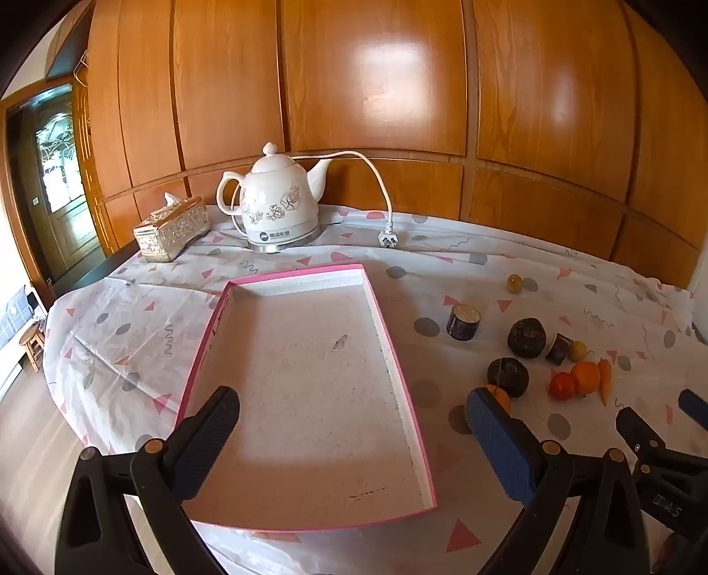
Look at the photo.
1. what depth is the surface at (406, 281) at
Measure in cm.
Approx. 37.2 cm
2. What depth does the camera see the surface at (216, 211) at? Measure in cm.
Approx. 64.5 cm
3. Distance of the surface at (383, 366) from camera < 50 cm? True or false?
True
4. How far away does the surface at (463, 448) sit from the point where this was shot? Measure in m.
Approx. 0.184 m
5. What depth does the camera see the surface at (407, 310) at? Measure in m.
Approx. 0.323 m
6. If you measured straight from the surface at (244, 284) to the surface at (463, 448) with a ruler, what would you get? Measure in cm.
Approx. 32.0 cm
